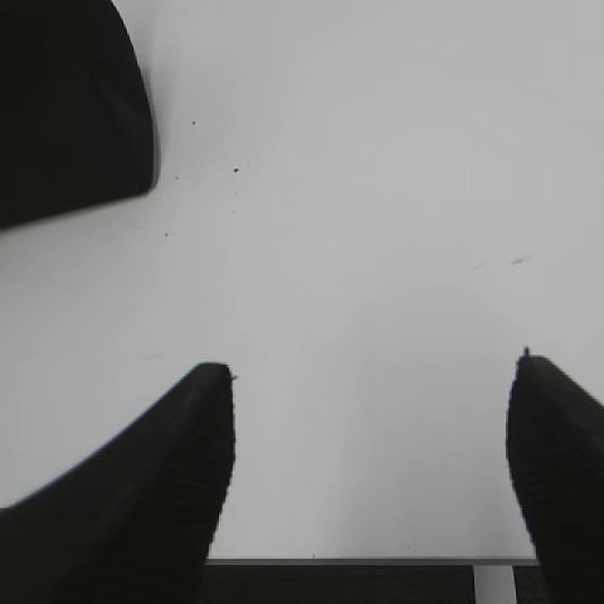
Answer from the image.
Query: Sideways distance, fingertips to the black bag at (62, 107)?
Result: 18.7 centimetres to the left
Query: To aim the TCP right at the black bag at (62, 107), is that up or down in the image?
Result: Up
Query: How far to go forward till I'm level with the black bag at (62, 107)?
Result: 30.2 centimetres
